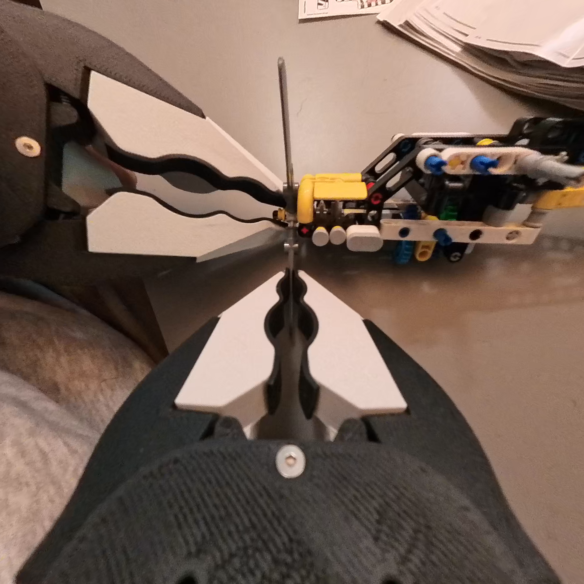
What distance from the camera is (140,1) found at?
0.218m

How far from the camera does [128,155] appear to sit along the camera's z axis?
3.78 inches

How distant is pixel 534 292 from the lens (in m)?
0.141

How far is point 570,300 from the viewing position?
138mm

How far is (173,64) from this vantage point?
0.202 meters

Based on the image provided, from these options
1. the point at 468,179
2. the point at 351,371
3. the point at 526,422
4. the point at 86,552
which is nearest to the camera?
the point at 86,552

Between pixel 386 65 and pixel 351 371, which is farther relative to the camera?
pixel 386 65

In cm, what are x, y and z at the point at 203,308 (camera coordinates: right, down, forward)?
(-5.9, 1.1, 16.2)

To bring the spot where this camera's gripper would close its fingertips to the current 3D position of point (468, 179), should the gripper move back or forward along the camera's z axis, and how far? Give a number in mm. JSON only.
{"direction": "back", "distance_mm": 49}

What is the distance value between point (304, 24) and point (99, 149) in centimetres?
19.6

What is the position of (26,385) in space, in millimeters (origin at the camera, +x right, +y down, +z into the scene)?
(-116, 41, 107)

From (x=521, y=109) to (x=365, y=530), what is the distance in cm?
24.2

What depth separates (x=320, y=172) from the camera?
0.557 ft

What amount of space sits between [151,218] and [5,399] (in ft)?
0.294

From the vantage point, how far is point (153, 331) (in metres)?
0.170

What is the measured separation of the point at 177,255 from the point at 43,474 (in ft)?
0.300

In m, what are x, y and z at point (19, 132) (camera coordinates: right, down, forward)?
(-0.088, -0.051, 0.079)

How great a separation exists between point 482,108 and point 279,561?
9.63 inches

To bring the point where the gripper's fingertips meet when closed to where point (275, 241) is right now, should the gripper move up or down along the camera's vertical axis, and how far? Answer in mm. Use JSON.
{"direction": "up", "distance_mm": 19}

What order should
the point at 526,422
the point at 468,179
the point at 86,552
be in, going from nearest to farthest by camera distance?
1. the point at 86,552
2. the point at 468,179
3. the point at 526,422

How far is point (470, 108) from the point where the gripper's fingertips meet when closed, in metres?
0.163

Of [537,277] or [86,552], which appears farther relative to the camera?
[537,277]

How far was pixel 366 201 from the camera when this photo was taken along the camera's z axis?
0.372ft

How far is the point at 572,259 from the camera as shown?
0.141 metres

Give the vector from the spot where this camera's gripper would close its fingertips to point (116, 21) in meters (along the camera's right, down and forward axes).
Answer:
(-0.155, -0.225, 0.065)

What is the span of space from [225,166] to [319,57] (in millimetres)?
150

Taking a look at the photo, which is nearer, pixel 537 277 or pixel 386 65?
pixel 537 277
